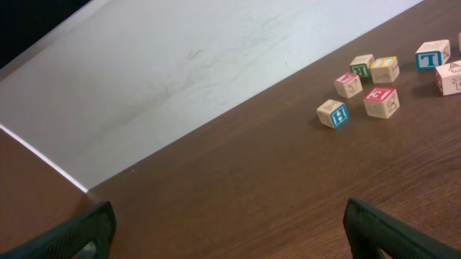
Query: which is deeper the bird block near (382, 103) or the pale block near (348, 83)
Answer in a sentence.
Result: The pale block is further.
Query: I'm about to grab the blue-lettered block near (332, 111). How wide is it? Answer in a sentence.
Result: It's about 1.6in across.
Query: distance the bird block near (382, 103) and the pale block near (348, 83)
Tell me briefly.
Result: Estimated: 3.4in.
